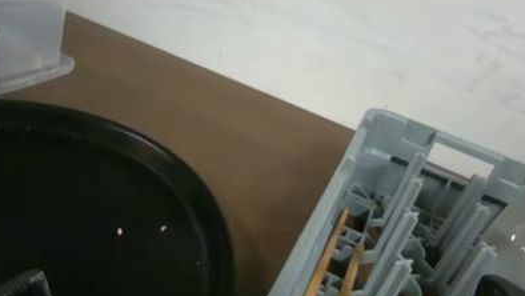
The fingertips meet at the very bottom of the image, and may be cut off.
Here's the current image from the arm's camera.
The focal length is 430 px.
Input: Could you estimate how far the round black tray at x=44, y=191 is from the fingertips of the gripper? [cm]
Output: Around 31.5cm
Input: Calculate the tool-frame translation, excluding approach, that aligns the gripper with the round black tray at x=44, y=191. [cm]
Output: 17.7cm left / 11.9cm down
